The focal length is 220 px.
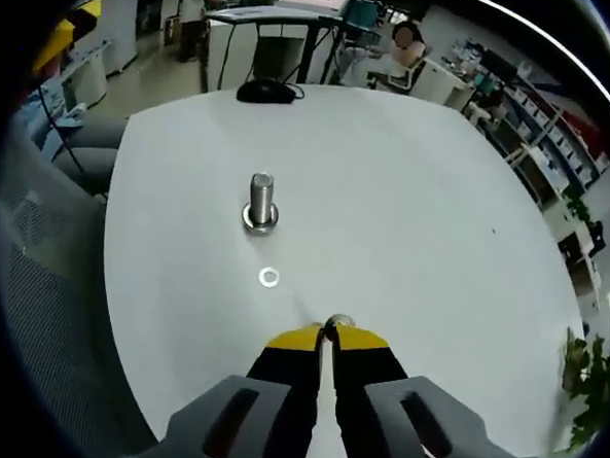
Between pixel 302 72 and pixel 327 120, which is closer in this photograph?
pixel 327 120

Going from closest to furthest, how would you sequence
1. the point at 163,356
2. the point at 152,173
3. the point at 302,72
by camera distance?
the point at 163,356, the point at 152,173, the point at 302,72

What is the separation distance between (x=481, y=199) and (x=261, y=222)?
0.458 metres

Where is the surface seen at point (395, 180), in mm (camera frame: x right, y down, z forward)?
(138, -75, 308)

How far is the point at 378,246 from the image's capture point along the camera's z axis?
0.240m

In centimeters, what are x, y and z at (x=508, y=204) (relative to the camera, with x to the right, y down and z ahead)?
(55.6, -7.0, 39.8)

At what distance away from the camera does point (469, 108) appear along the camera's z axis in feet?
8.708

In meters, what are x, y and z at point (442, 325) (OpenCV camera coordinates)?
(0.160, 0.115, 0.201)

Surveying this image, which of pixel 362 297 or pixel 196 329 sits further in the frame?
pixel 362 297

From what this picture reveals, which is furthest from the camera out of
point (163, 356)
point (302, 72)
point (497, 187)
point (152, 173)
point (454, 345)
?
point (302, 72)

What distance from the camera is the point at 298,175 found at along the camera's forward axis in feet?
0.891

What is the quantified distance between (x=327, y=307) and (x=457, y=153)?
514 mm

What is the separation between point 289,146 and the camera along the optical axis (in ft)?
0.979

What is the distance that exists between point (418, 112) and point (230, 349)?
69.0 cm

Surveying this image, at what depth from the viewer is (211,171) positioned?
0.818 ft

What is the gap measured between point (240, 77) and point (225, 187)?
1.975m

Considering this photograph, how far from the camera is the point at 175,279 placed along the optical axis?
17.7 cm

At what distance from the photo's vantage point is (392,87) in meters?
1.953

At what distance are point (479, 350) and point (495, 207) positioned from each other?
0.351 m

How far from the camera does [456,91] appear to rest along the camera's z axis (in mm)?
2432

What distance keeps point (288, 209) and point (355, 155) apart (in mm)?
153

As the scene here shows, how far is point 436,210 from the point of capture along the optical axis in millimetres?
296

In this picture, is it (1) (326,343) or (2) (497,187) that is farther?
(2) (497,187)
